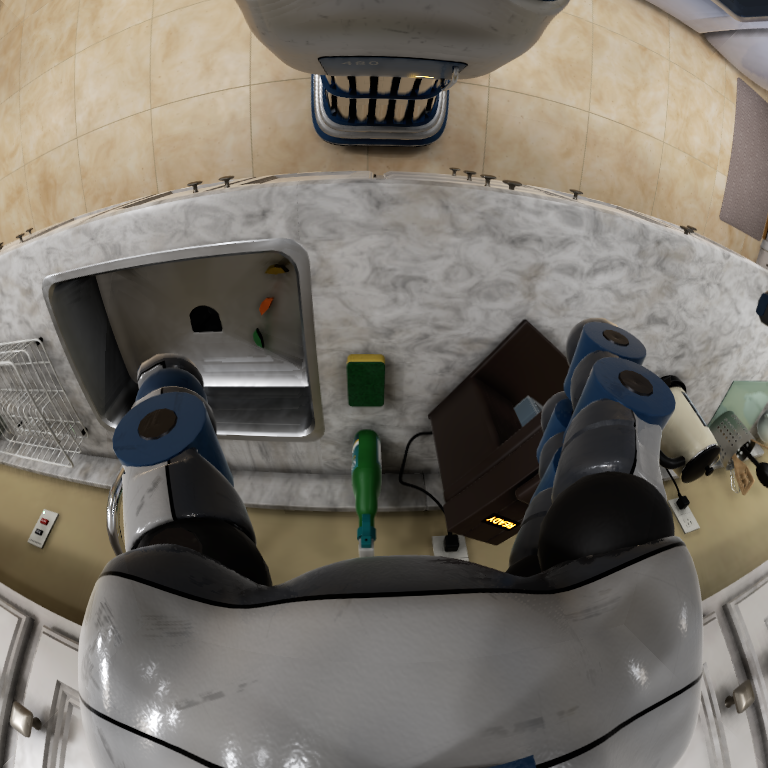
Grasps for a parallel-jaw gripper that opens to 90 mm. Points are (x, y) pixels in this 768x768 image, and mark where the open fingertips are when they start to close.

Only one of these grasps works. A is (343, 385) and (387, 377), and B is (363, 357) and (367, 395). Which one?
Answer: A

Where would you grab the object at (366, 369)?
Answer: [[342, 377], [389, 377]]

